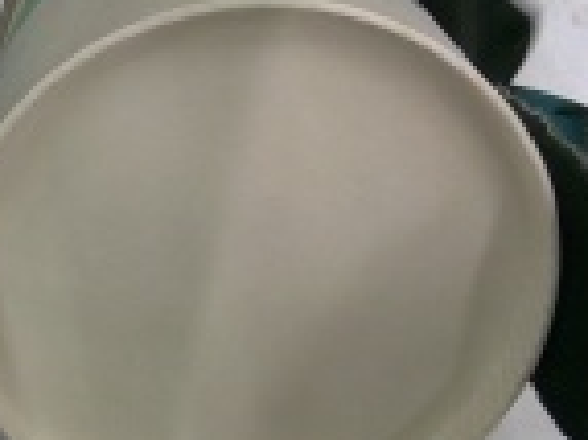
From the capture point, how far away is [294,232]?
82 mm

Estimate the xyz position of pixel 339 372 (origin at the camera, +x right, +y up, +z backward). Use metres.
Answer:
(0.004, -0.015, -0.089)

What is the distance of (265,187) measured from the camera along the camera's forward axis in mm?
80

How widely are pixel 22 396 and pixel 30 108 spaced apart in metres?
0.03

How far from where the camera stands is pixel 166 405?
3.43 inches

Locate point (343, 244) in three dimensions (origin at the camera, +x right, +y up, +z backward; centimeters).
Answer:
(0.4, -0.2, -8.4)

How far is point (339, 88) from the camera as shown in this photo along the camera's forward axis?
7.6 cm

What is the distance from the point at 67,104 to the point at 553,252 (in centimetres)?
4.5

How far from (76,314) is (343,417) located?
0.093 feet

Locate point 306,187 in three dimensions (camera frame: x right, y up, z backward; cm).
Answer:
(0.1, 0.3, -8.0)

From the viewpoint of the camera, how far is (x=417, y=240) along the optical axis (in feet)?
0.28

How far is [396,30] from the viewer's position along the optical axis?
0.07m

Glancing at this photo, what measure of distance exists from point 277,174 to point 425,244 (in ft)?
0.05

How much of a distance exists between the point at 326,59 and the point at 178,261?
2.3 cm

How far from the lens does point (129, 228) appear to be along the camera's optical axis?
8.0cm

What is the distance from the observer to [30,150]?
0.244 feet

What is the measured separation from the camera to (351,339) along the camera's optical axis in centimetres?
8.8
